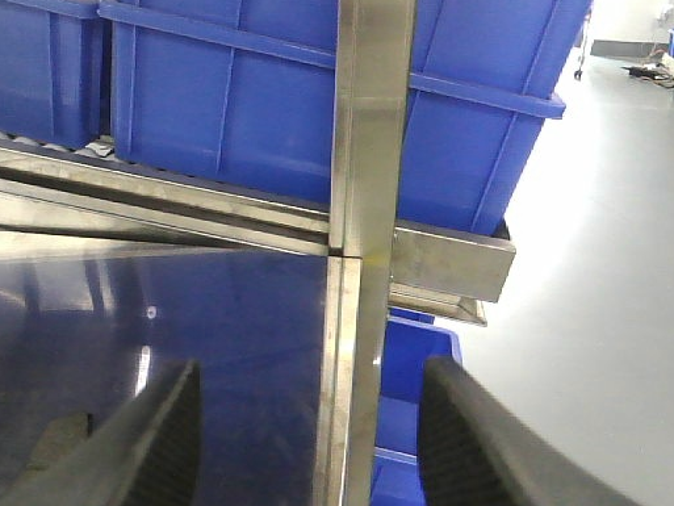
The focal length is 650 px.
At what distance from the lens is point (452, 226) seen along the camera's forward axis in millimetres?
734

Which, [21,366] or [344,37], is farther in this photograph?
[344,37]

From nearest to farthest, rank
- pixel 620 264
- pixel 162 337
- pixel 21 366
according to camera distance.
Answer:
pixel 21 366, pixel 162 337, pixel 620 264

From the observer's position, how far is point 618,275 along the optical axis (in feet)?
7.426

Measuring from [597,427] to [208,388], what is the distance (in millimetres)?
1419

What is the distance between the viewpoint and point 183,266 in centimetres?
62.0

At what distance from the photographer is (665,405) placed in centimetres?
172.8

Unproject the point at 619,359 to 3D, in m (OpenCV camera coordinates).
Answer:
(0.787, 0.297, 1.875)

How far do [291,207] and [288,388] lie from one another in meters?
0.250

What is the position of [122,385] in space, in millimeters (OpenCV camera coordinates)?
(-155, 97, 471)

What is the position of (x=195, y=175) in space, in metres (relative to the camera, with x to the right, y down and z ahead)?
(-0.159, -0.087, 0.726)

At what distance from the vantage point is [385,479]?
3.454ft

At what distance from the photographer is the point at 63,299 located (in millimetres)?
562

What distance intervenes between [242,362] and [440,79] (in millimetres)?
342

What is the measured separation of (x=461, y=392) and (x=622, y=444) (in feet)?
5.547

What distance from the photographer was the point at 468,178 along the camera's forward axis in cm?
70.6

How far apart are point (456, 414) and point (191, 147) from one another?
65.5 cm

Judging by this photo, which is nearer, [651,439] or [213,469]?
[213,469]

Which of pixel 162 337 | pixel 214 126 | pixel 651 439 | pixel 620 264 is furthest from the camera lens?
pixel 620 264

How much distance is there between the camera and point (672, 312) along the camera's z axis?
82.07 inches

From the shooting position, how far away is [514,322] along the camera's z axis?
6.555 feet

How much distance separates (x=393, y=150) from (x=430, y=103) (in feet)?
0.335

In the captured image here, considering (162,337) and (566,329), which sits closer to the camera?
(162,337)
